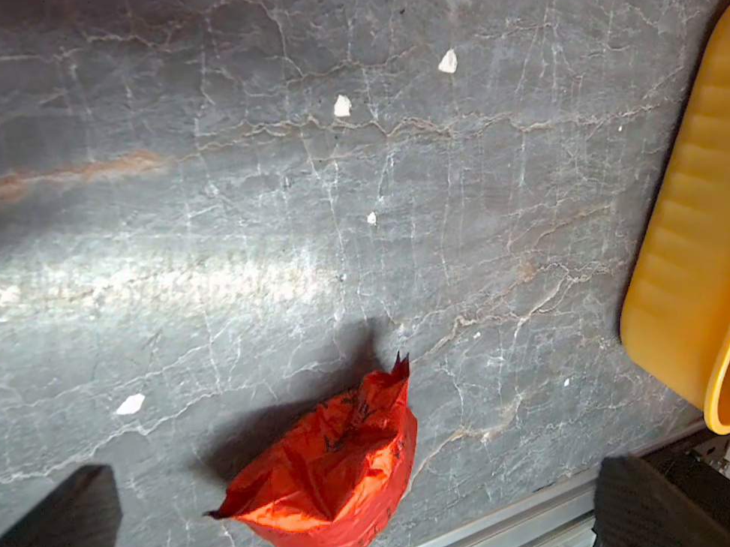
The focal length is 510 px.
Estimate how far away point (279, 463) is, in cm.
18.2
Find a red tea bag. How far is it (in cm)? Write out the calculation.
Location: (316, 494)
Endpoints: (294, 425), (394, 510)
Span in the image = √((394 - 294)² + (510 - 425)²) = 131 px
True span ≈ 4.9 cm
Depth = focal length × true span / span in the image = 510 × 4.9 / 131 = 19.1 cm
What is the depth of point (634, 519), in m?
0.086
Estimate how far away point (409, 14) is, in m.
0.178
